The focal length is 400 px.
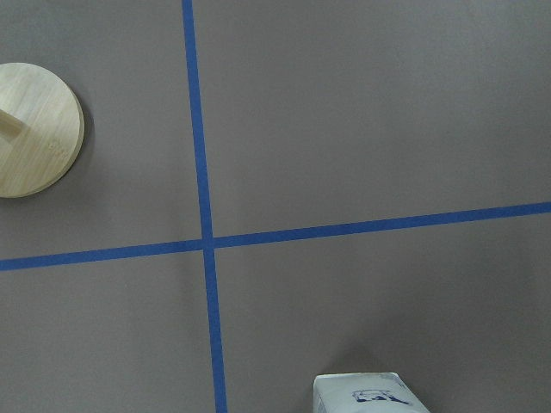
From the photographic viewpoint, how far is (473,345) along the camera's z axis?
1.193 ft

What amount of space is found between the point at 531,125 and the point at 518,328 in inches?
7.64

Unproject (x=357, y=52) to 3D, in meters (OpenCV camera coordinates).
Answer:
(0.081, -0.154, 0.395)

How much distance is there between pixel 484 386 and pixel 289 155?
0.28 m

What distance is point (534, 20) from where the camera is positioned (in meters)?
0.40

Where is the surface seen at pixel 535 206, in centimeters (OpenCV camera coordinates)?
(24.7, -0.3, 37.9)

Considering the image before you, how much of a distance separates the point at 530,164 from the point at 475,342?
0.579 ft

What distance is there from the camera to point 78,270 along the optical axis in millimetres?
368

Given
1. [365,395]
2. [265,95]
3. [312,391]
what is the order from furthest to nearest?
[265,95] > [312,391] > [365,395]

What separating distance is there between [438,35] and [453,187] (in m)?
0.15

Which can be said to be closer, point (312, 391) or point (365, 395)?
point (365, 395)

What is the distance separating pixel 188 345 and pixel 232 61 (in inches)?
10.71

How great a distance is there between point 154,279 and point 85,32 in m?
0.25

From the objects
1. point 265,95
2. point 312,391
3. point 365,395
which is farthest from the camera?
point 265,95

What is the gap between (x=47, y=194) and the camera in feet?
1.23

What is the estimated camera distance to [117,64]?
39.1 cm

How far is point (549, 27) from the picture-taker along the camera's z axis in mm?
399

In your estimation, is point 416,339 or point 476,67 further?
point 476,67

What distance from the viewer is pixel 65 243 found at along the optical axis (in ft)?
1.22

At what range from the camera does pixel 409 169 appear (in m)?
0.38

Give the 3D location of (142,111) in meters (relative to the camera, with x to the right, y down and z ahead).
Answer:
(-0.128, -0.094, 0.386)

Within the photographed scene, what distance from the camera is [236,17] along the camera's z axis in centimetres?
39.8
